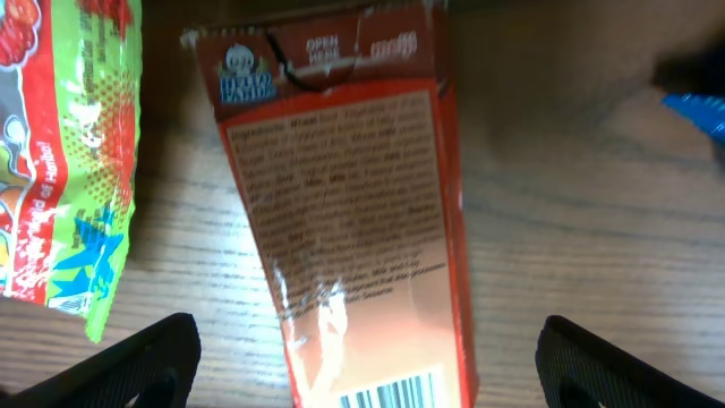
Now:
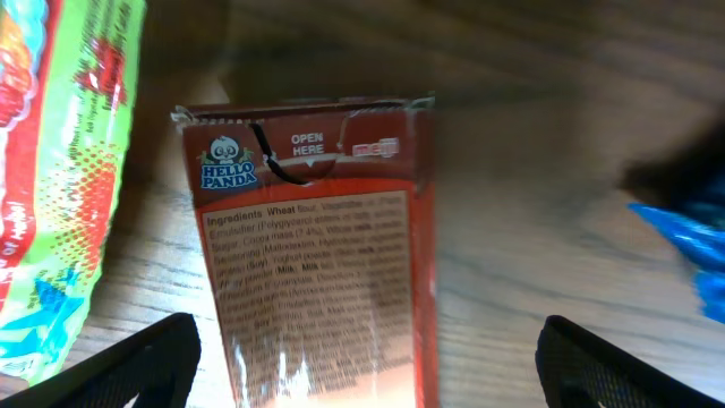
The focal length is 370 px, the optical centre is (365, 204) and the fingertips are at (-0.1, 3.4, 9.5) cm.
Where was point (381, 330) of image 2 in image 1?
[413, 237]
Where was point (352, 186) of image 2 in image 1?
[373, 90]
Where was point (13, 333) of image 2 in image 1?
[64, 273]
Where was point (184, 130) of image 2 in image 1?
[196, 42]
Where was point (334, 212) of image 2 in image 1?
[357, 119]
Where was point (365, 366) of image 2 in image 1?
[400, 273]
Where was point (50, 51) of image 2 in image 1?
out of view
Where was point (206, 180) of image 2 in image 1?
[225, 93]
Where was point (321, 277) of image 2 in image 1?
[349, 188]
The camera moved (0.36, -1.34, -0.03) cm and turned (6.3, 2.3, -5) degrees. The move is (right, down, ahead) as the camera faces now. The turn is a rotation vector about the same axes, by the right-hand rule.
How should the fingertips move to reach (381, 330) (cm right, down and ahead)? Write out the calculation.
Match in image 1: (413, 237)
Lens distortion: small
With the camera's turn undone = (413, 237) rotated by (-6.3, -2.3, 5) degrees = (394, 282)
Parallax in y = 282 − 330 = -48 px
Pixels from centre = 282 − 204 = 78 px
Depth = (focal length × move down − pixels from centre × move ahead) ÷ parallax = (370 × (-1.34) − 78 × (-0.03)) ÷ (-48) = (-495.8 − (-2.34)) ÷ (-48) = -493.46 ÷ (-48) = 10.3 cm
Right of the camera = (x − centre x) × depth ÷ focal length = (381 − 365) × 10.3 ÷ 370 = 0.4 cm
Down from the camera = (y − centre y) × depth ÷ focal length = (330 − 204) × 10.3 ÷ 370 = 3.5 cm
Offset = (right, down, depth) − fingertips = (0.4, 3.5, 10.3) − (-0.1, 3.4, 9.5) = (0.5, 0.1, 0.8) cm
Between the fingers? maybe
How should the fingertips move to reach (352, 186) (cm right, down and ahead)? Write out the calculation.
Match in image 1: (373, 90)
Lens distortion: small
With the camera's turn undone = (373, 90) rotated by (-6.3, -2.3, 5) degrees = (366, 134)
Parallax in y = 134 − 186 = -52 px
Pixels from centre = 134 − 204 = -70 px
Depth = (focal length × move down − pixels from centre × move ahead) ÷ parallax = (370 × (-1.34) − (-70) × (-0.03)) ÷ (-52) = (-495.8 − 2.1) ÷ (-52) = -497.9 ÷ (-52) = 9.6 cm
Right of the camera = (x − centre x) × depth ÷ focal length = (352 − 365) × 9.6 ÷ 370 = -0.3 cm
Down from the camera = (y − centre y) × depth ÷ focal length = (186 − 204) × 9.6 ÷ 370 = -0.5 cm
Offset = (right, down, depth) − fingertips = (-0.3, -0.5, 9.6) − (-0.1, 3.4, 9.5) = (-0.2, -3.9, 0.1) cm
Between the fingers? no
